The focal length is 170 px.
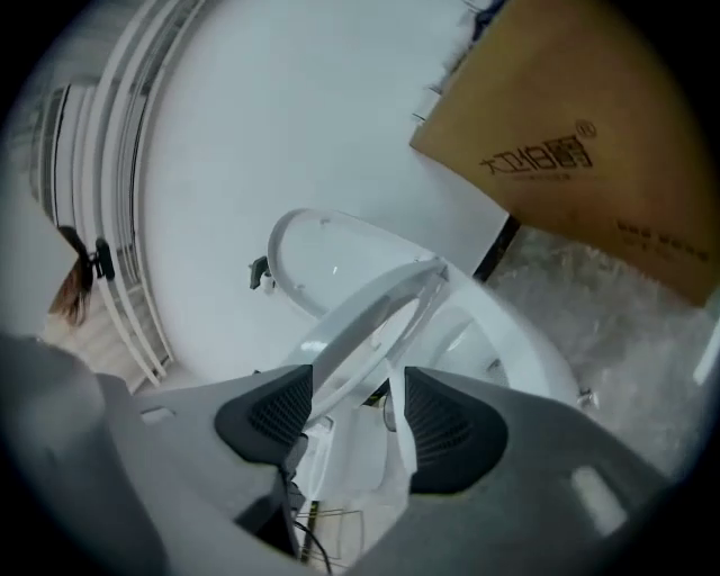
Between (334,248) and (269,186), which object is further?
(269,186)

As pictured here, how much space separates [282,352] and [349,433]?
0.691 m

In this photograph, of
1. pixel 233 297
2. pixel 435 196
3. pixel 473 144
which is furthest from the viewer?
pixel 233 297

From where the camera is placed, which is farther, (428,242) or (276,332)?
(276,332)

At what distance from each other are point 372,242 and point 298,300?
34.4 centimetres

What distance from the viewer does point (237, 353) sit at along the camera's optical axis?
46.04 inches

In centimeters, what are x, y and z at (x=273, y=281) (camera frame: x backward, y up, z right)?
(-84.2, 2.1, -44.2)

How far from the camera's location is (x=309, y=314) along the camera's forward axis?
1.967ft

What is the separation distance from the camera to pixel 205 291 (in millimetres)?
931

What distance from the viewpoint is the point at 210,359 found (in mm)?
1271

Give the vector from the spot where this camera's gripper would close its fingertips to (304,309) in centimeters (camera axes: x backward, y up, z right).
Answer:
(-49.4, -3.5, -18.8)

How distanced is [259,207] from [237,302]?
60.5cm

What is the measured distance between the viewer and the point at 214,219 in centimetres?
72.8

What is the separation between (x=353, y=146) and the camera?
0.577 metres

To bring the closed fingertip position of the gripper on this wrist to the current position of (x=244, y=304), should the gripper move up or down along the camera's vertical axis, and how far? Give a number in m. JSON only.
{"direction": "down", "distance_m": 0.063}

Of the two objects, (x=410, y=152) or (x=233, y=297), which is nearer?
(x=410, y=152)

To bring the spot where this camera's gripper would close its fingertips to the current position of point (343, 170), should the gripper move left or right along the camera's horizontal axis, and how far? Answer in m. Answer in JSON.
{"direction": "left", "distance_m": 0.052}

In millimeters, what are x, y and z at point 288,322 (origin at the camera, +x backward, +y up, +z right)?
(-976, -221, -420)

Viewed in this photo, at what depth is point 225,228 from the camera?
74.8 centimetres

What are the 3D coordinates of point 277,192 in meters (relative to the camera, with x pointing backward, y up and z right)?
(-0.670, 0.419, -0.363)

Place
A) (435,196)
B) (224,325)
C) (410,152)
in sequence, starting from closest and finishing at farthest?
(410,152) → (435,196) → (224,325)

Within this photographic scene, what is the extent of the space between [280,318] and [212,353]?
1.012 metres

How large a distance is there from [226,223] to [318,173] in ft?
1.821

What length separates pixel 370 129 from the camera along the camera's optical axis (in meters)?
0.541

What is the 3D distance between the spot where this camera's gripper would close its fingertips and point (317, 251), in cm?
51.0

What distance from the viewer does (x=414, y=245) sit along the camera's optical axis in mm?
445

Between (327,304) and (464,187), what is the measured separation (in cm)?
76.0
